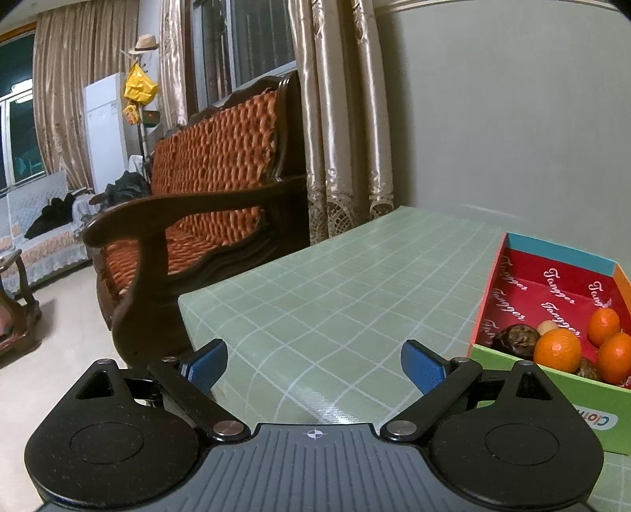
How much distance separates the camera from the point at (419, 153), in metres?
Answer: 0.674 metres or so.
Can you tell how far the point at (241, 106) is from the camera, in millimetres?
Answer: I'd say 921 millimetres.
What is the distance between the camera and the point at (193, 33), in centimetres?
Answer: Estimated at 142.5 centimetres.
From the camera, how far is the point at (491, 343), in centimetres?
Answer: That's 22.7 centimetres.
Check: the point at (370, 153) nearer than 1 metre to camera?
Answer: Yes.
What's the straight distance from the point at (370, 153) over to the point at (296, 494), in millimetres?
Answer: approx 739 millimetres
